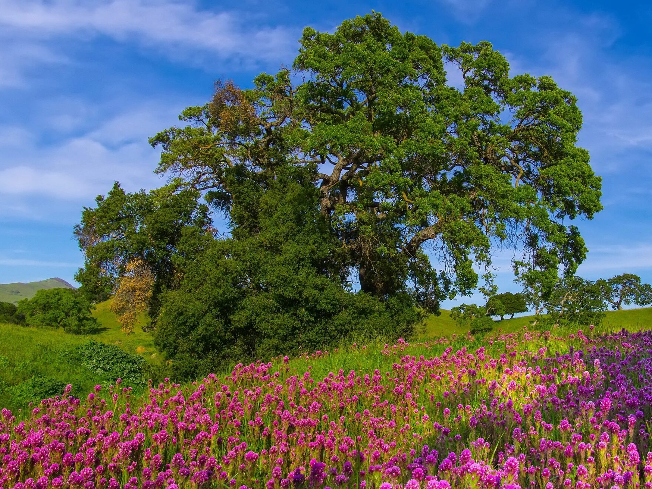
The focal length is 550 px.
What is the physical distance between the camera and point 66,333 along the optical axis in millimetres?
36777

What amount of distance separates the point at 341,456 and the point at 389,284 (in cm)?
1902

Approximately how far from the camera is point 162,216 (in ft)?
77.0

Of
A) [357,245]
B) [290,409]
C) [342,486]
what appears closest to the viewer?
[342,486]

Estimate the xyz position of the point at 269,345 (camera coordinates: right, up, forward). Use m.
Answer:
(-1.85, -3.44, 19.23)

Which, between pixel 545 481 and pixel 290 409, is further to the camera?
pixel 290 409

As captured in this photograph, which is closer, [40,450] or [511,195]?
[40,450]

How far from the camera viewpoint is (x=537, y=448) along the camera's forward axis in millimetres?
4041

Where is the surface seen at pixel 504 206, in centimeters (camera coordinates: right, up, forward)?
(647, 140, 1935)

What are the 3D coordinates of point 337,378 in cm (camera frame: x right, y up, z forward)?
(19, -195, 802)

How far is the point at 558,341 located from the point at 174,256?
692 inches

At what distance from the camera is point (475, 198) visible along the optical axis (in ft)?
69.2

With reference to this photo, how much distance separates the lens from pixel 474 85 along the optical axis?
23.0m

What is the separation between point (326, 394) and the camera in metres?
7.07

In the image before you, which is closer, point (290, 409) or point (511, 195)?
point (290, 409)

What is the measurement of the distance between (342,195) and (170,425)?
1904cm

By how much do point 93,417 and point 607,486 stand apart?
591 centimetres

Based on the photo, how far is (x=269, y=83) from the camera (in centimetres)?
2539

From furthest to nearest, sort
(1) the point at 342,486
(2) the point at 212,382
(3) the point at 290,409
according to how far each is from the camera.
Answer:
(2) the point at 212,382, (3) the point at 290,409, (1) the point at 342,486

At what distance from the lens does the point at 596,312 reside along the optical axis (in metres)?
29.2

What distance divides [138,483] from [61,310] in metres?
45.6

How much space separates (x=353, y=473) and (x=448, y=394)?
2.48 metres

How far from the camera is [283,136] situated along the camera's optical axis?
23.7 metres
